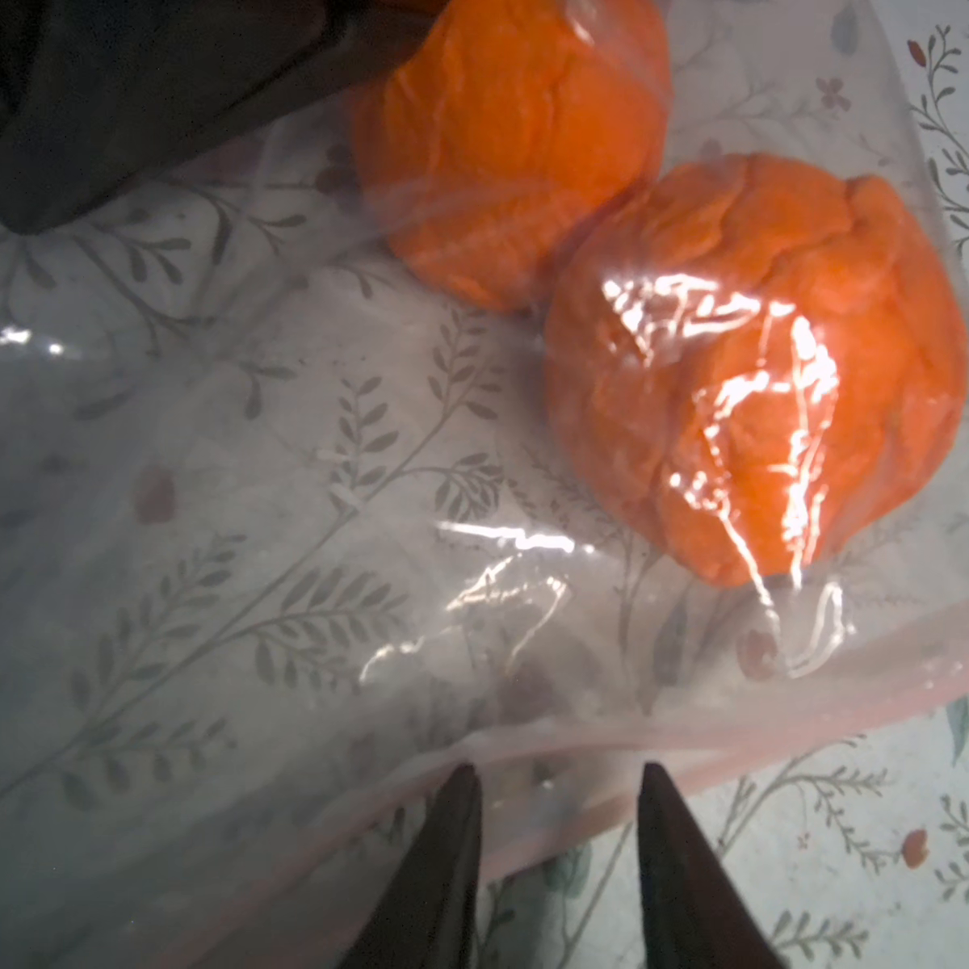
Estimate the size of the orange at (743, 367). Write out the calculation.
Real span ≈ 7.6 cm
Edge pixels: (586, 481), (925, 237)
Span in pixels = sqrt((925 - 586)^2 + (481 - 237)^2) = 418 px
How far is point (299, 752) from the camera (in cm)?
9.9
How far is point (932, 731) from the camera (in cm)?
13.9
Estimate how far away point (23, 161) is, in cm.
8.1
